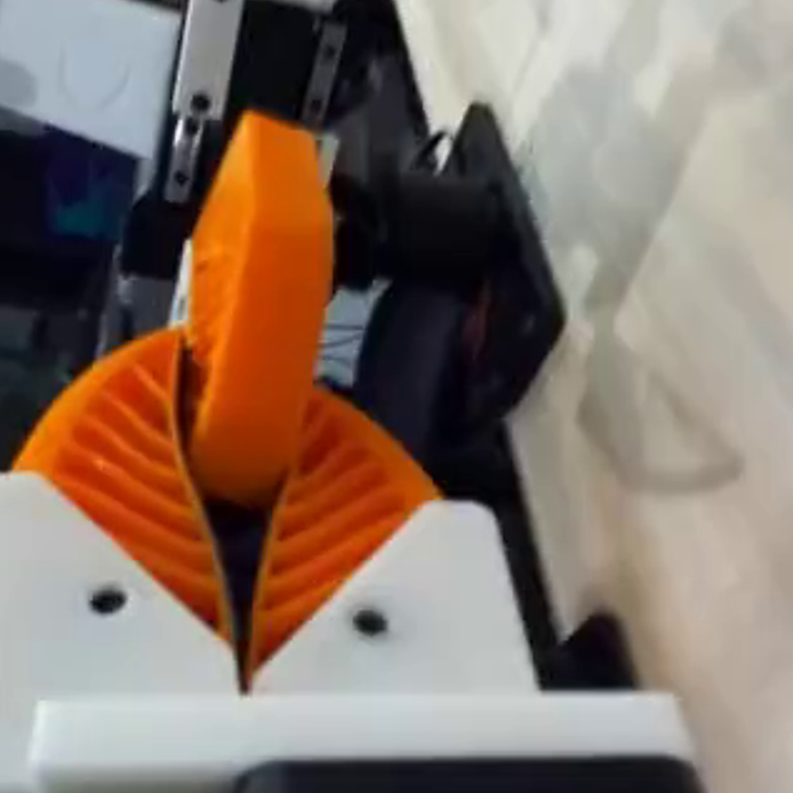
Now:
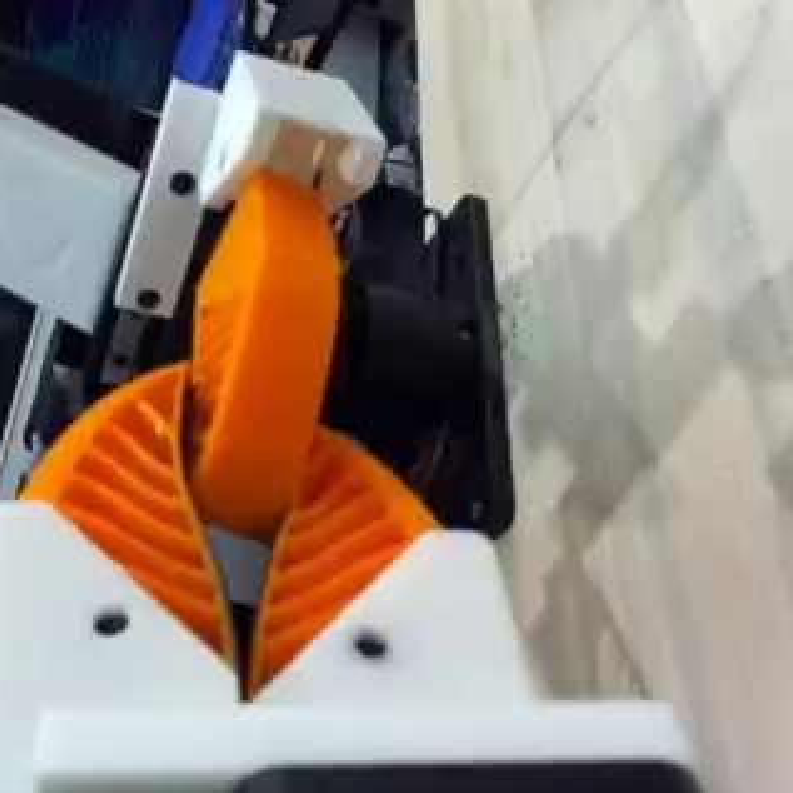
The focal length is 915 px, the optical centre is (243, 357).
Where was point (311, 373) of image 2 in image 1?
moved
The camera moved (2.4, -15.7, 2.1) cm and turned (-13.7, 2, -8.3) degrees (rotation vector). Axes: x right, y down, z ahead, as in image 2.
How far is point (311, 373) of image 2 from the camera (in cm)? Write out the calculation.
Match in image 1: it moved, so can't triangulate
Depth ≈ 18.5 cm
